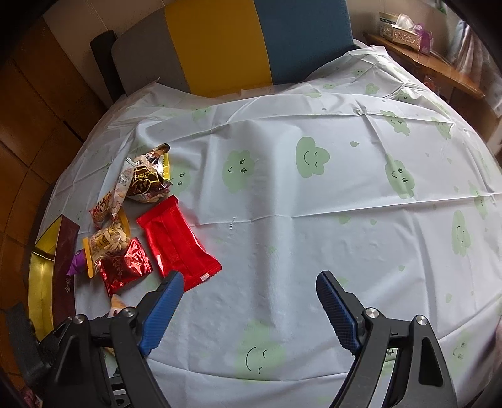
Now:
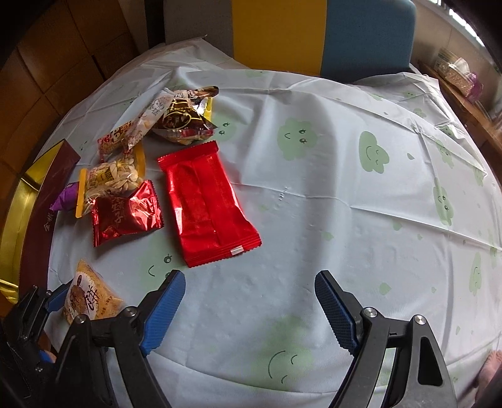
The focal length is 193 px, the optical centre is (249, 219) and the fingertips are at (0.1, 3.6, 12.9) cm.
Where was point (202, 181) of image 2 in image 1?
[170, 231]
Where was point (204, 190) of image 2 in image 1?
[173, 237]
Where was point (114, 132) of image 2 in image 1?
[99, 203]
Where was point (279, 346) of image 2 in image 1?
[251, 344]
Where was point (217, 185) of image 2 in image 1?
[180, 232]
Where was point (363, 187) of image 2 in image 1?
[303, 195]
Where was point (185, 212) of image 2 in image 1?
[163, 257]
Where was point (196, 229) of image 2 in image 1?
[173, 268]
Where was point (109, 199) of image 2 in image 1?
[110, 259]
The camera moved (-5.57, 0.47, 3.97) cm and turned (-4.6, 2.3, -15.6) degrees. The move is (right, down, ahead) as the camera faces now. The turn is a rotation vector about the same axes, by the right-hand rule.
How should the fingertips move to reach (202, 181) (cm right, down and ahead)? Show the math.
In image 1: (170, 231)
Lens distortion: too large to triangulate
Depth ≈ 16.3 cm
Right of the camera ≈ -4.1 cm
Down from the camera ≈ -3.3 cm
From the fingertips = (right, down, depth) - fingertips = (-4.1, -3.3, 16.3) - (0.1, 3.6, 12.9) = (-4.2, -6.9, 3.4) cm
If I closed now, would that point be between the fingertips? no
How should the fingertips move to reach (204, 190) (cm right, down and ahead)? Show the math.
In image 1: (173, 237)
Lens distortion: too large to triangulate
Depth ≈ 16.1 cm
Right of the camera = (x - centre x) × depth / focal length = (204 - 249) × 16.1 / 193 = -3.8 cm
Down from the camera = (y - centre y) × depth / focal length = (190 - 219) × 16.1 / 193 = -2.4 cm
From the fingertips = (right, down, depth) - fingertips = (-3.8, -2.4, 16.1) - (0.1, 3.6, 12.9) = (-3.9, -6.0, 3.2) cm
If I closed now, would that point be between the fingertips? no
